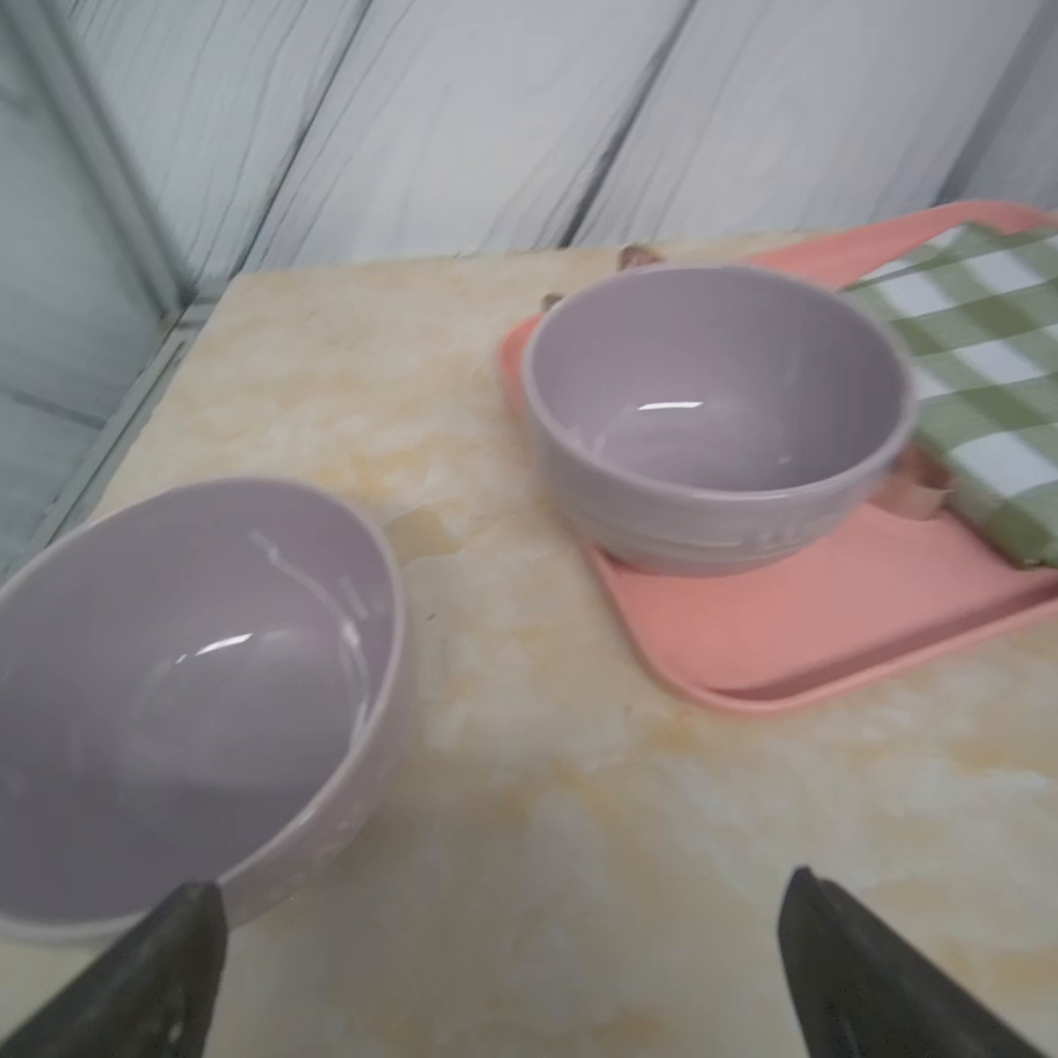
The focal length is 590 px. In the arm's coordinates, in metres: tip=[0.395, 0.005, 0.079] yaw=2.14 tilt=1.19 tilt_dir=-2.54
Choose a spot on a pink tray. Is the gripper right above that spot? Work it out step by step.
Pink tray: pixel (758, 641)
Spot straight below the gripper: (511, 972)
Error right in the picture ≈ 0.081 m
Error up in the picture ≈ 0.082 m
Picture right, in the arm's axes = (cos(yaw), sin(yaw)) = (cos(2.14), sin(2.14)) = (-0.539, 0.842)
Picture up, in the arm's axes = (-sin(yaw), cos(yaw)) = (-0.842, -0.539)
Move = error right × picture right + error up × picture up = 0.081 × (-0.539, 0.842) + 0.082 × (-0.842, -0.539) = (-0.113, 0.024) m
Target = tip + move = (0.395, 0.005) + (-0.113, 0.024) = (0.282, 0.029) m
Distance to move = √((-0.113)² + 0.024²) = 0.116 m
Lined up (within 0.02 m)? 0.116 ≥ 0.02, so no
